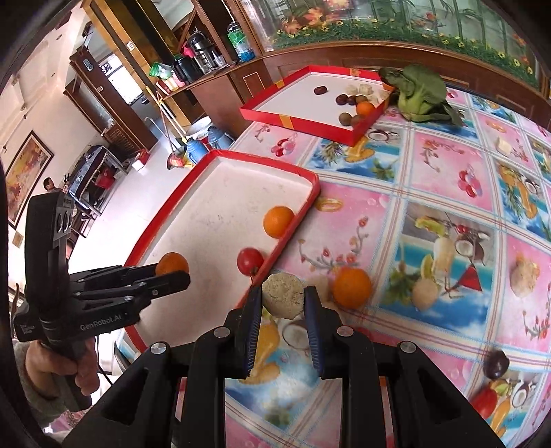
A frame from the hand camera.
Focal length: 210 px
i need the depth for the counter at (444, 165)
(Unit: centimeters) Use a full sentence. From the look of it, the counter at (444, 165) is 21.4 centimetres from the camera.
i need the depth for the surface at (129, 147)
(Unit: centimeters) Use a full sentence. From the look of it, the surface at (129, 147) is 282.2 centimetres from the camera.
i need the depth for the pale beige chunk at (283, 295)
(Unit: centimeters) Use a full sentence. From the look of it, the pale beige chunk at (283, 295) is 11.1 centimetres from the camera.
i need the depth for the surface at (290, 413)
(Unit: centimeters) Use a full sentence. From the look of it, the surface at (290, 413) is 14.8 centimetres from the camera.
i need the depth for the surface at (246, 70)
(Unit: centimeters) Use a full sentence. From the look of it, the surface at (246, 70) is 103.5 centimetres from the camera.
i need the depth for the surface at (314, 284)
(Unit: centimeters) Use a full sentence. From the look of it, the surface at (314, 284) is 20.8 centimetres from the camera.
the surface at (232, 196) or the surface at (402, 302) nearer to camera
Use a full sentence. Of the surface at (232, 196) and the surface at (402, 302), the camera is closer to the surface at (402, 302).
